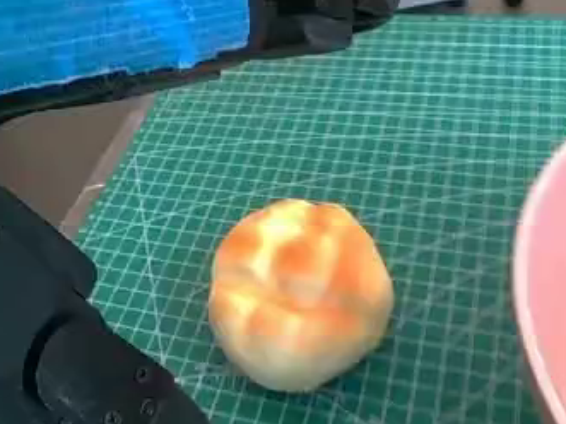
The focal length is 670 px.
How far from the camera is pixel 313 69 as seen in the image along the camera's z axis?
0.416m

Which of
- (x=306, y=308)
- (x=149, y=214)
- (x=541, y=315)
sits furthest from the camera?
(x=149, y=214)

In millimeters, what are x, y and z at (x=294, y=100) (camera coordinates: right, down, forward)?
(7, -67, 399)

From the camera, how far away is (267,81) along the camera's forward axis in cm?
41.5

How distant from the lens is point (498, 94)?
376 mm

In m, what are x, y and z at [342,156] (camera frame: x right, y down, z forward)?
(0.032, -0.030, 0.363)

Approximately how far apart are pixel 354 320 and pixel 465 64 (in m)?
0.204

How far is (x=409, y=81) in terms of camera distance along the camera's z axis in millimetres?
395

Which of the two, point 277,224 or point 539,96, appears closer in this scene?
point 277,224

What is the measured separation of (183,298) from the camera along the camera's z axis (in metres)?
0.317

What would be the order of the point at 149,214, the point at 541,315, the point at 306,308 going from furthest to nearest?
the point at 149,214 → the point at 306,308 → the point at 541,315

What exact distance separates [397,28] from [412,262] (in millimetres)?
186

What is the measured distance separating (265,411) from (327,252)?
70mm

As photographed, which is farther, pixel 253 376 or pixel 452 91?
pixel 452 91

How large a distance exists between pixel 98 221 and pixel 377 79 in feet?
0.597

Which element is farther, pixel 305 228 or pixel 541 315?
pixel 305 228

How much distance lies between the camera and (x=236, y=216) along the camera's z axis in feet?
1.134

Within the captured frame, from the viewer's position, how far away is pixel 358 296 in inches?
10.32

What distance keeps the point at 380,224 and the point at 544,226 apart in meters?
0.127

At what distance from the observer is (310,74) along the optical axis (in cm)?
41.3

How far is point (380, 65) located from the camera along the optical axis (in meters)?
0.409

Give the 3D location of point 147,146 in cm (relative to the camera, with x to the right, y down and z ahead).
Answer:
(-8.0, -3.9, 39.1)
